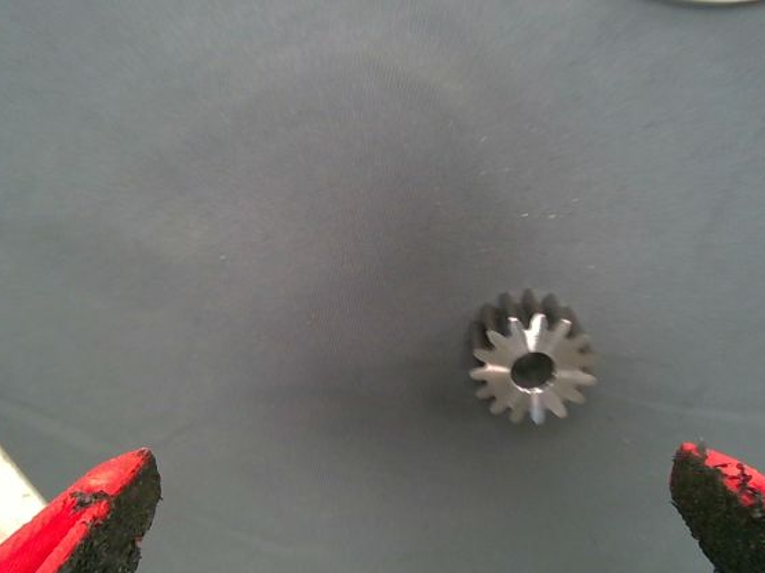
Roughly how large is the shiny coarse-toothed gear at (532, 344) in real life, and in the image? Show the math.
Physical size ≈ 4.5 cm
Edges: (532, 292), (532, 420)
Apparent size = 420 - 292 = 128 px
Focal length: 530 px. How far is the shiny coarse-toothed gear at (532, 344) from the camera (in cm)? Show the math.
Depth = focal length · physical size / apparent size = 530 · 4.5 / 128 = 18.6 cm
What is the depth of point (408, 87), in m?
0.166
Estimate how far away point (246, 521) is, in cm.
23.7
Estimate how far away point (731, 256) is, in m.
0.176
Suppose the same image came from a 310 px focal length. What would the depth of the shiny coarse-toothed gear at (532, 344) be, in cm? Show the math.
Depth = focal length · physical size / apparent size = 310 · 4.5 / 128 = 10.9 cm
